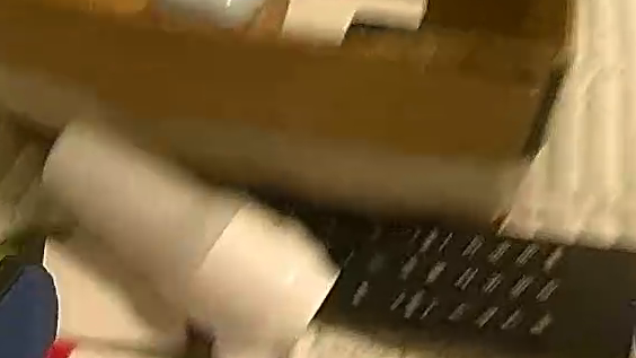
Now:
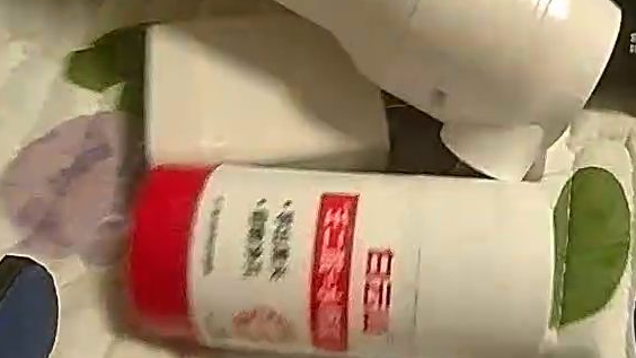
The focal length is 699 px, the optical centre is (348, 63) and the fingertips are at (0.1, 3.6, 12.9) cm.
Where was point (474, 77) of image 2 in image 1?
[226, 315]
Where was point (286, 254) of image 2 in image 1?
out of view
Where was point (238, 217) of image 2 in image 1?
out of view
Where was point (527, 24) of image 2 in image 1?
[264, 287]
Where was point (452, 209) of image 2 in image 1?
out of view
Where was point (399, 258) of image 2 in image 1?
out of view
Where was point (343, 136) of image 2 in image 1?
[158, 332]
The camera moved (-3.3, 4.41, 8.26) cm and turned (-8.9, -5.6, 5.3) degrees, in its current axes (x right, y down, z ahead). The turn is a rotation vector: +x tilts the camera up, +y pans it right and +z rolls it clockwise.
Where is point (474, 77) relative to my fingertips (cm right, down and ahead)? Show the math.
Same point in image 1: (226, 315)
Lens distortion: noticeable, but triangulation still works here
Corrected for the turn = (226, 315) rotated by (8.9, 5.6, -5.3) degrees = (317, 202)
Shift in x = 317 − 474 = -157 px
Pixels from centre = 317 − 348 = -31 px
Depth = (focal length × move right − pixels from centre × move ahead) ÷ shift = (699 × (-3.3) − (-31) × 8.26) ÷ (-157) = (-2306.7 − (-256.06)) ÷ (-157) = -2050.64 ÷ (-157) = 13.1 cm
Right of the camera = (x − centre x) × depth ÷ focal length = (474 − 348) × 13.1 ÷ 699 = 2.4 cm
Down from the camera = (y − centre y) × depth ÷ focal length = (77 − 63) × 13.1 ÷ 699 = 0.3 cm
From the fingertips = (right, down, depth) − fingertips = (2.4, 0.3, 13.1) − (0.1, 3.6, 12.9) = (2.3, -3.3, 0.2) cm
Would closing now pinch that exact spot? no
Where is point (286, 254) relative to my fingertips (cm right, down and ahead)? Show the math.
Same point in image 1: out of view, so can't triangulate
Depth by eye ≈ 11.5 cm
Right of the camera = (x − centre x) × depth ÷ focal length = (286 − 348) × 11.5 ÷ 699 = -1.0 cm
Down from the camera = (y − centre y) × depth ÷ focal length = (254 − 63) × 11.5 ÷ 699 = 3.1 cm
From the fingertips = (right, down, depth) − fingertips = (-1.0, 3.1, 11.5) − (0.1, 3.6, 12.9) = (-1.1, -0.5, -1.4) cm
Would closing now pinch that exact spot? yes
